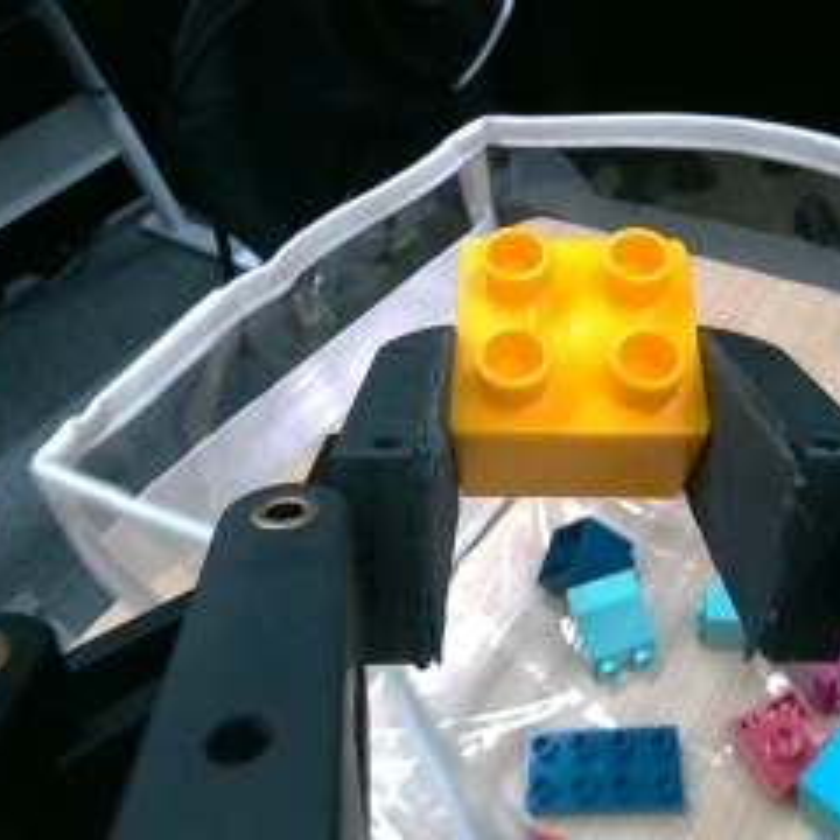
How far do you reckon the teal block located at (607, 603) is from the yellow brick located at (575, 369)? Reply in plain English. Best guess: 24.6 cm.
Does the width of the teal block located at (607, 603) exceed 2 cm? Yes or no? yes
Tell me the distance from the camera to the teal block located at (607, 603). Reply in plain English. About 33.5 cm from the camera.
